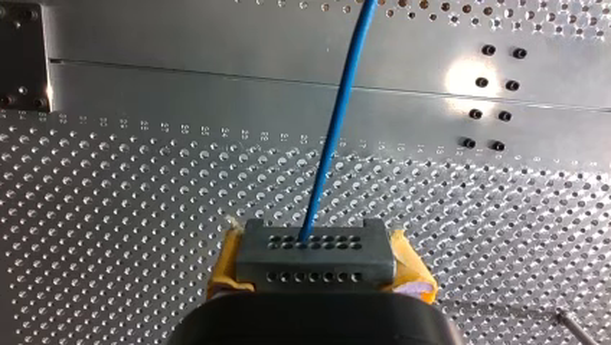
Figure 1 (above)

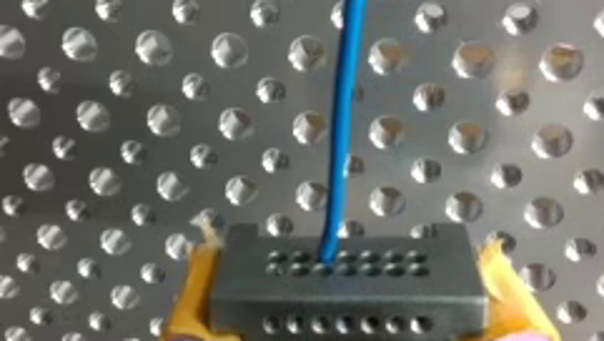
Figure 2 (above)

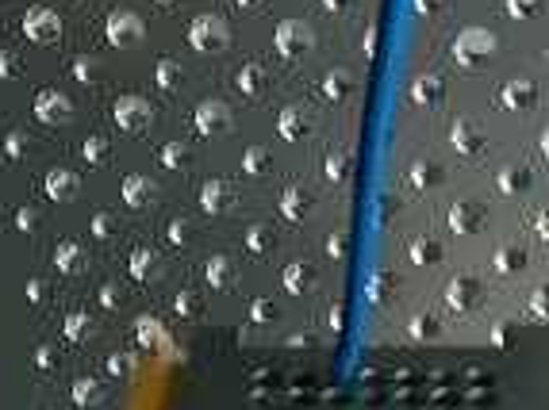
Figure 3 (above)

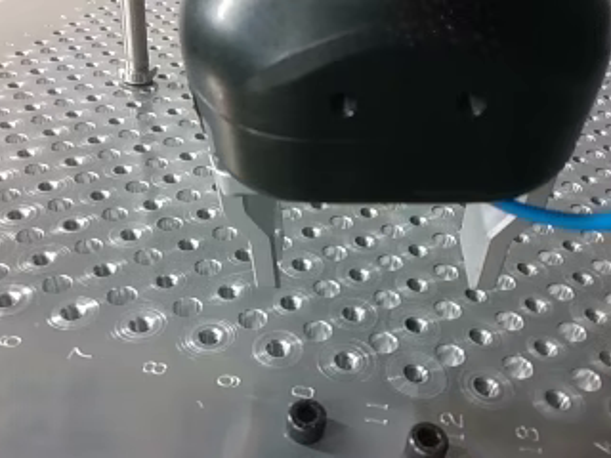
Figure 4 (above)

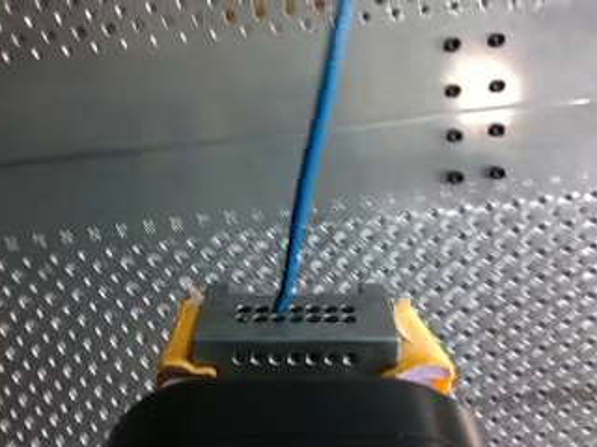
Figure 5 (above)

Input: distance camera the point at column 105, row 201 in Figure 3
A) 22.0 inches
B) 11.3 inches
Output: B) 11.3 inches
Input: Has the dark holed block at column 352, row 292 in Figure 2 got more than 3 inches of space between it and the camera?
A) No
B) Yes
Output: B) Yes
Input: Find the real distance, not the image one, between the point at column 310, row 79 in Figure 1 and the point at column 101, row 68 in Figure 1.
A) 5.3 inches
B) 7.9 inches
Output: B) 7.9 inches
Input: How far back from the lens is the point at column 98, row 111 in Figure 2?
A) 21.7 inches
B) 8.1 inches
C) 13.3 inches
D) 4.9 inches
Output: B) 8.1 inches
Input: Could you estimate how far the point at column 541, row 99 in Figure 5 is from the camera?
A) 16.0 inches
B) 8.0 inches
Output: A) 16.0 inches
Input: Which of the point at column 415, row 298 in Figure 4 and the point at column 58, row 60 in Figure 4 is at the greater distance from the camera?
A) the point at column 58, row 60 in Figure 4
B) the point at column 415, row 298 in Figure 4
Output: A) the point at column 58, row 60 in Figure 4
